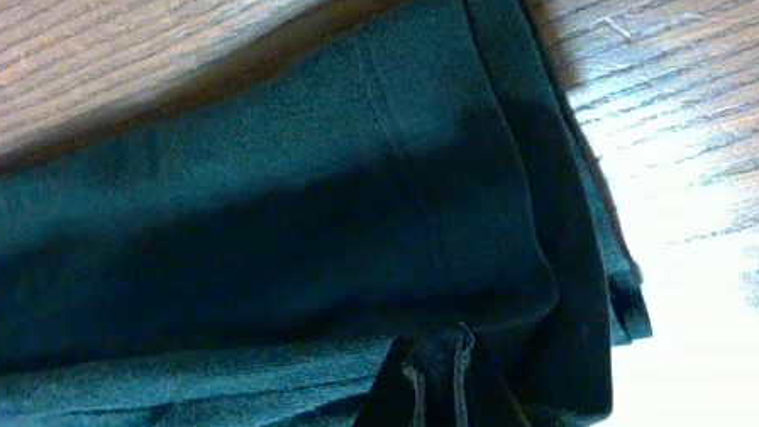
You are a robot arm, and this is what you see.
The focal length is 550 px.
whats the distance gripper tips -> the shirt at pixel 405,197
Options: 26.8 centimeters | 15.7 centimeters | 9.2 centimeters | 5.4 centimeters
5.4 centimeters
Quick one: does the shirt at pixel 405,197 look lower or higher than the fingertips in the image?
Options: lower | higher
higher
